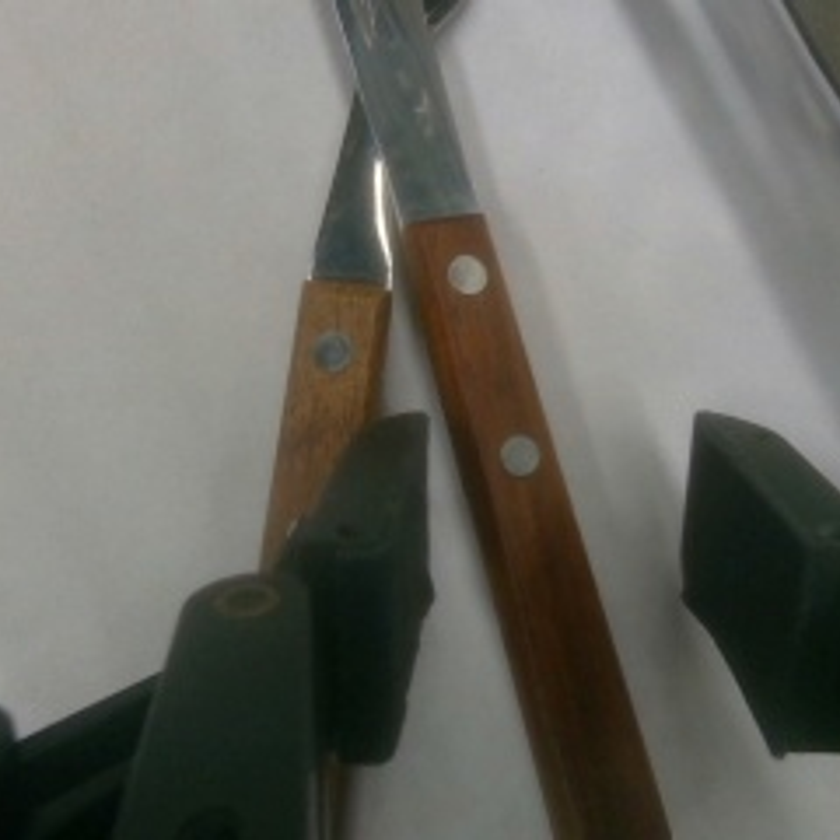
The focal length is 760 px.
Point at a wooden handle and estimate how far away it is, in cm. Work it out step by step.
Pixel: (596, 771)
Endpoints: (483, 545), (570, 521)
Apparent size = sqrt((570 - 483)^2 + (545 - 521)^2) = 90 px
Real size: about 1.3 cm
Depth = focal length * real size / apparent size = 760 * 1.3 / 90 = 11.0 cm
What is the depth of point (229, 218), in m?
0.13
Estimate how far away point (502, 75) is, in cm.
12.7
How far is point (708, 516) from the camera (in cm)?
8.8
